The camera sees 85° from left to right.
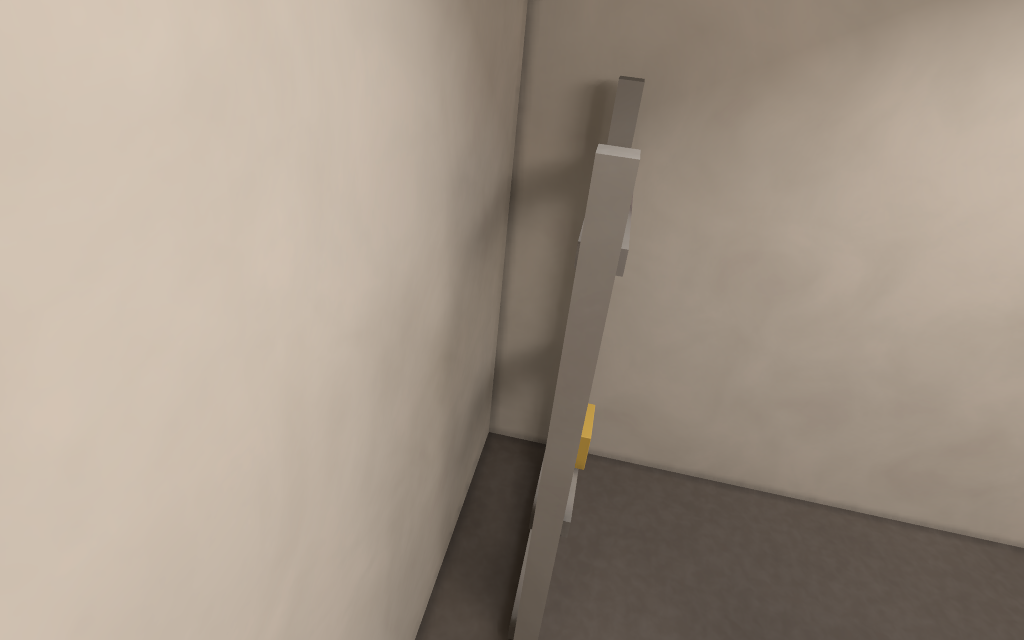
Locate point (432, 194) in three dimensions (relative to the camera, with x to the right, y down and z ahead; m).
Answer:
(-0.154, -0.243, 1.082)

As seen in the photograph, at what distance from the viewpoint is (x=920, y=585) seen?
205.8 centimetres

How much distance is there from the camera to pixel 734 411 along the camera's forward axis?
7.207ft

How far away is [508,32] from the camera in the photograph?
4.770 feet

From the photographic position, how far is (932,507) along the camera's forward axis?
7.335 ft

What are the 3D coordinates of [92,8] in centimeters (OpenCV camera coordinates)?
(-26.0, -19.3, 34.7)

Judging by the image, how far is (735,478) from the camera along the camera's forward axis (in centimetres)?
237.0

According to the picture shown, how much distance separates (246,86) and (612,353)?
1.822 metres

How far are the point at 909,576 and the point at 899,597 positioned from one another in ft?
0.413

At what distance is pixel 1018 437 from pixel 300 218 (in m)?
2.524

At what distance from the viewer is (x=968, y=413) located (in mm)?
1994

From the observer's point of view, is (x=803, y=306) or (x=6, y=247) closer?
(x=6, y=247)

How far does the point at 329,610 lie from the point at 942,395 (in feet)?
6.934

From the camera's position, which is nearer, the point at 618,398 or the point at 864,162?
the point at 864,162

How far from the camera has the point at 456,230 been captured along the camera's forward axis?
1.310 m

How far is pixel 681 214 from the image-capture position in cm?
184.1

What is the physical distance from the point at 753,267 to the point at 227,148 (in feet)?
5.747

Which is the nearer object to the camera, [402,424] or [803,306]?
[402,424]

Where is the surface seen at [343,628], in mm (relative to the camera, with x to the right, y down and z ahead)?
(-314, 575, 1043)

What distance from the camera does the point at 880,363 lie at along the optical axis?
1.965 metres

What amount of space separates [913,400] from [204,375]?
2298 millimetres

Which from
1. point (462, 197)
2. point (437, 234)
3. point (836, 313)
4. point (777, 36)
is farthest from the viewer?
point (836, 313)

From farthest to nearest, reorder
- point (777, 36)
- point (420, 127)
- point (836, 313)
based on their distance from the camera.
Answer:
point (836, 313)
point (777, 36)
point (420, 127)
